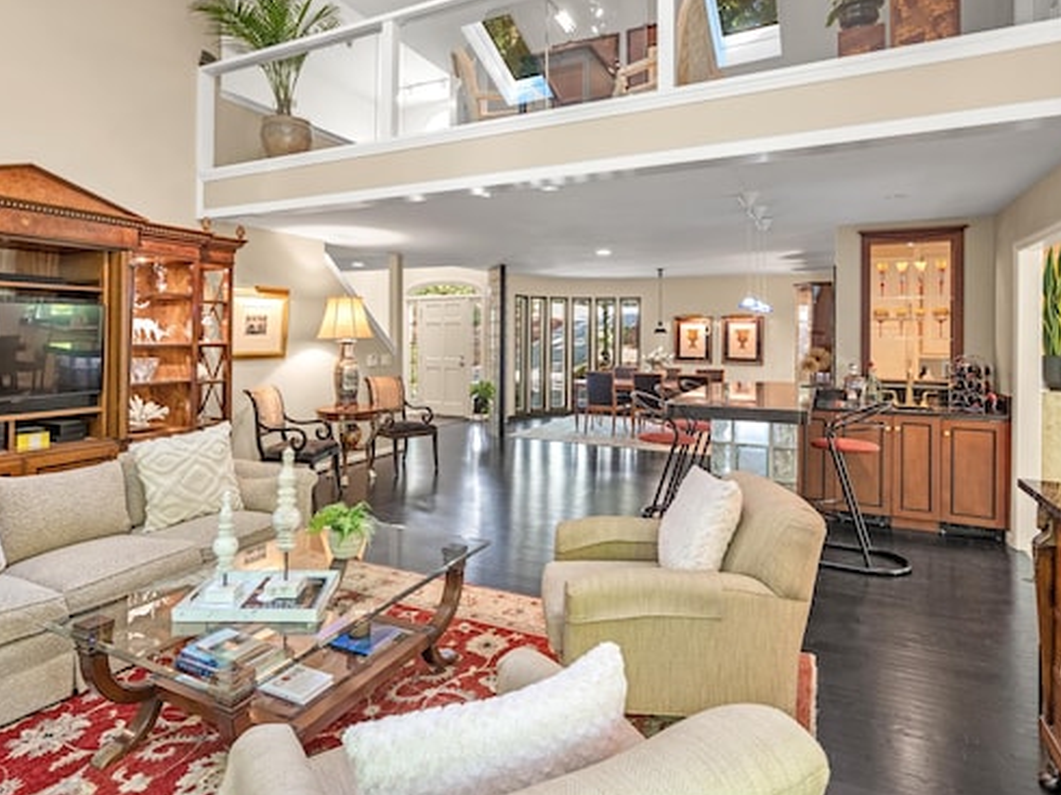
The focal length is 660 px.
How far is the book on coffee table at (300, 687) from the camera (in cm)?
213.5
